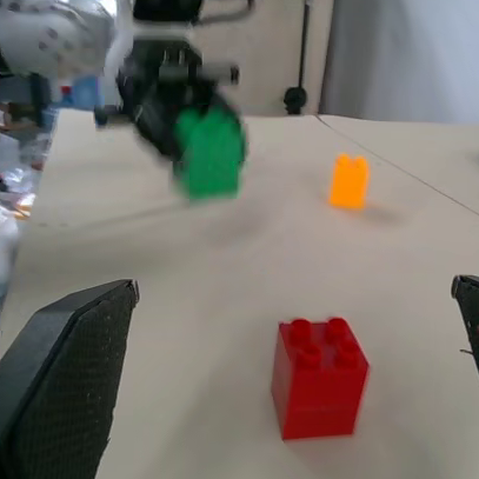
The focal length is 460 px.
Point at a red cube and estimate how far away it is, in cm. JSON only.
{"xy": [318, 377], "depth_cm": 17.7}
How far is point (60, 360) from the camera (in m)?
0.067
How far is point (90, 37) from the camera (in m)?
0.337
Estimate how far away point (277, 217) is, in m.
0.399
